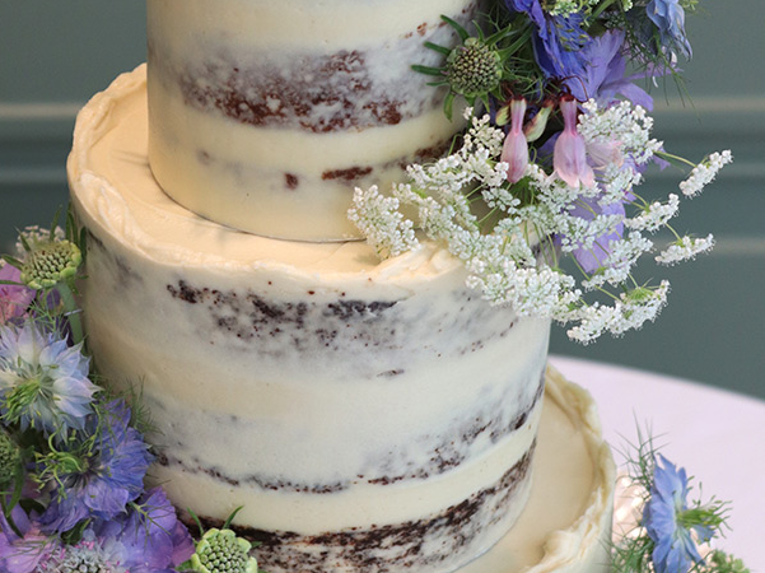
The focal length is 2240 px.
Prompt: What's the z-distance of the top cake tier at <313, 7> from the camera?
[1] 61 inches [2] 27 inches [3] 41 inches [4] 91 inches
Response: [2]

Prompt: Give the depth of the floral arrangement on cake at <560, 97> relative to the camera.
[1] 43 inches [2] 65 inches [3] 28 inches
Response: [3]

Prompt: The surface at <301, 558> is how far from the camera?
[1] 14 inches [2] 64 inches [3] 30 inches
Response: [3]

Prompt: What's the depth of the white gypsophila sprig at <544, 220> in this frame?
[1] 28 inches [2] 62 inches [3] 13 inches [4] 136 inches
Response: [1]

